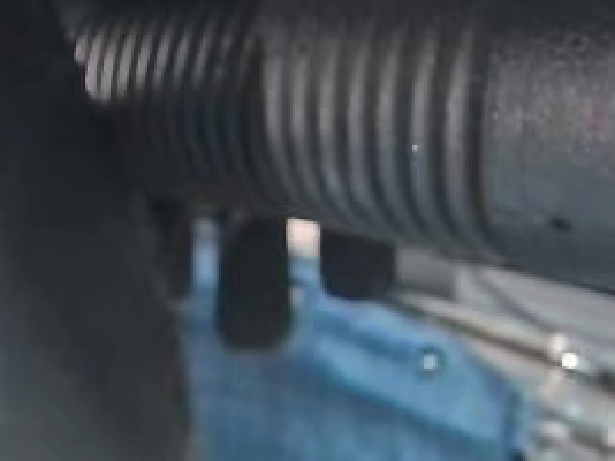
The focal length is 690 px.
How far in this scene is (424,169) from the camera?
0.07 meters

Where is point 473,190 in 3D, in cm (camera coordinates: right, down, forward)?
(1.5, -0.4, 6.8)

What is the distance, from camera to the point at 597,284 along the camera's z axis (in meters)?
0.07

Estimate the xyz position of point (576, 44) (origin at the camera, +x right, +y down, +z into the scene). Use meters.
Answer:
(0.021, -0.015, 0.063)

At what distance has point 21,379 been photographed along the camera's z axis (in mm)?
71

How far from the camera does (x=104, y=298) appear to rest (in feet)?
0.25

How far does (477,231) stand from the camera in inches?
2.79

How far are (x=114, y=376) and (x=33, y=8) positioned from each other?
43 mm

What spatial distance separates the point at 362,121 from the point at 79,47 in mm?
38

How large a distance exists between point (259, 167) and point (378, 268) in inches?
2.41

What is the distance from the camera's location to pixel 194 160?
0.257 ft

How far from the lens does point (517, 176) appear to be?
65 millimetres

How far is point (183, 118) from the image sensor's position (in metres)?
0.08

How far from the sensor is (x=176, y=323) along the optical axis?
3.69 inches

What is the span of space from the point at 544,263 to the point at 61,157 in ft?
0.16

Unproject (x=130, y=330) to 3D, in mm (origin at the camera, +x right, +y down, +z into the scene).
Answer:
(-21, 12, 82)
